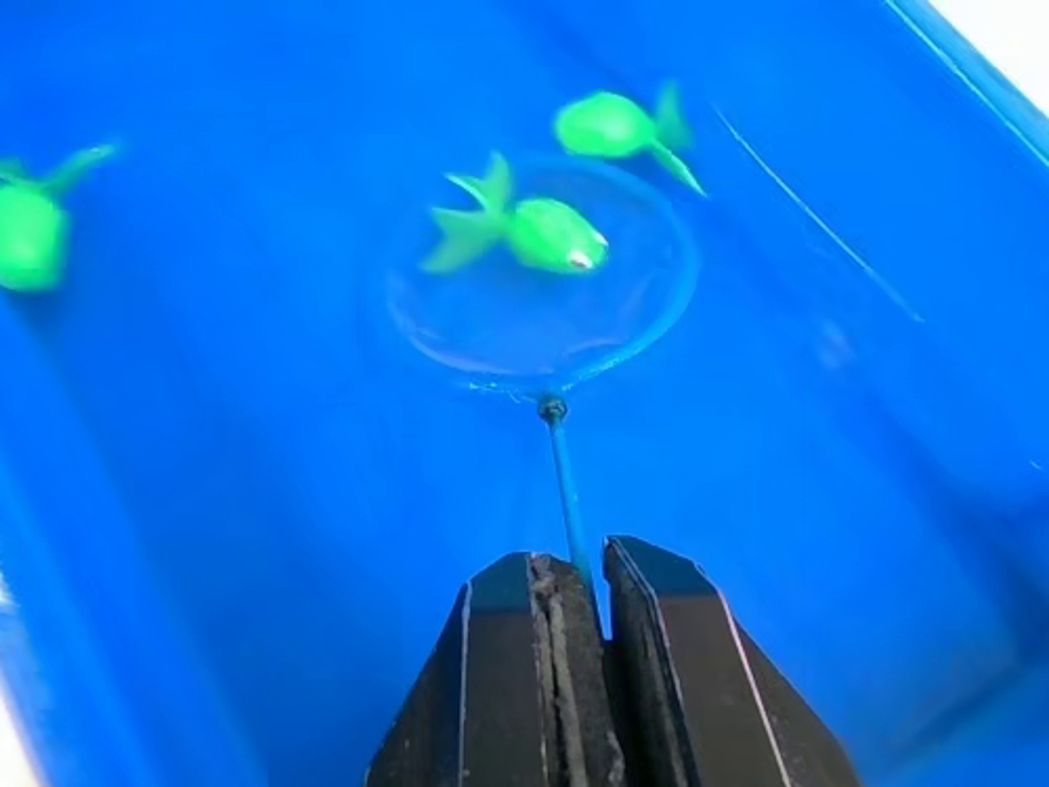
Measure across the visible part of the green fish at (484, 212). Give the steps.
Physical size ~ 3.5 cm
Edge pixels: (431, 212), (580, 214)
Size in the image = sqrt((580 - 431)**2 + (214 - 212)**2) = 149 px
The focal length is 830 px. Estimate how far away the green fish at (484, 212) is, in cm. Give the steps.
Depth = focal length * physical size / size in the image = 830 * 3.5 / 149 = 19.5 cm
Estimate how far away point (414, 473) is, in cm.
16.7
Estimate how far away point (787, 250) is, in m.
0.20
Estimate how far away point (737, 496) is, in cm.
17.5
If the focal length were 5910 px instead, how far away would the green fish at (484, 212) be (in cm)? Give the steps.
Depth = focal length * physical size / size in the image = 5910 * 3.5 / 149 = 138.8 cm
